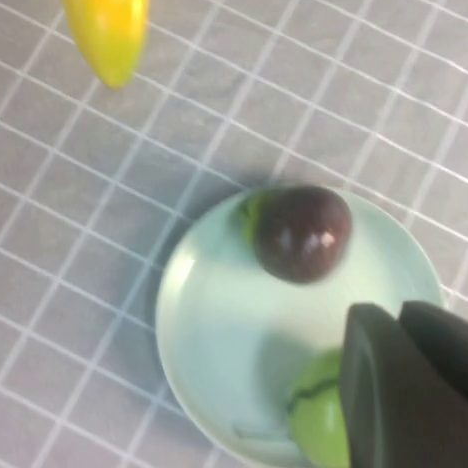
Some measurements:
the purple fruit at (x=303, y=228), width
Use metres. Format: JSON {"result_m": 0.060}
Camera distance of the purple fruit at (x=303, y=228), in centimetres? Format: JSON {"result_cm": 37.3}
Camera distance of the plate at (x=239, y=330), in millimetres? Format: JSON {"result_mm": 410}
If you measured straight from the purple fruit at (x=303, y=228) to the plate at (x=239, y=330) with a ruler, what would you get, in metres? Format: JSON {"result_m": 0.085}
